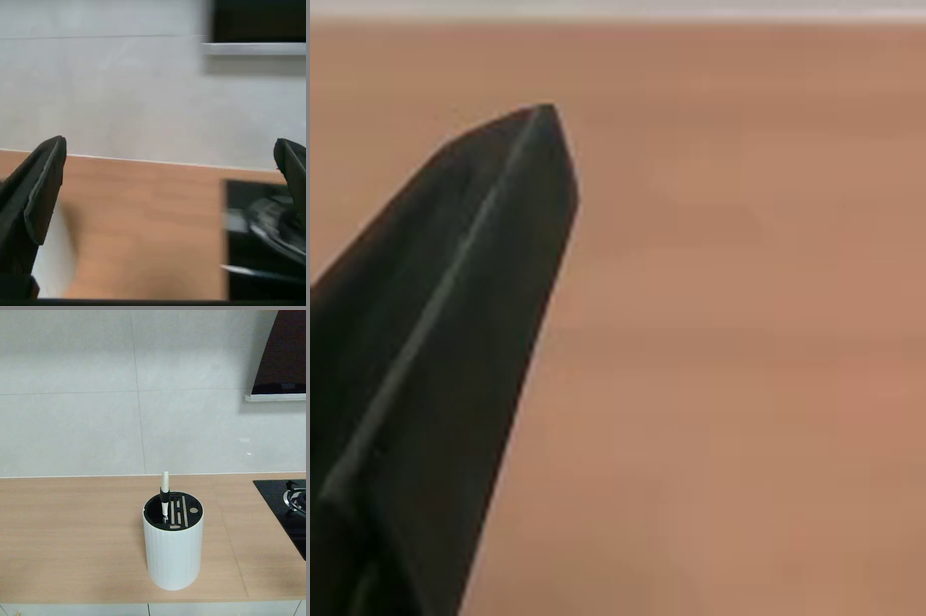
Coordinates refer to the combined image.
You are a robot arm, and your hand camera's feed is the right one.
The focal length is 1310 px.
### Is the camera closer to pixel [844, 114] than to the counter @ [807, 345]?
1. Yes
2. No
2

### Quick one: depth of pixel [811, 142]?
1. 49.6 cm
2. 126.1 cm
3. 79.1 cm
3

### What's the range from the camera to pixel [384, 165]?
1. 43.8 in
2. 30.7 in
2

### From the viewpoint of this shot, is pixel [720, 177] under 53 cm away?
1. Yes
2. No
2

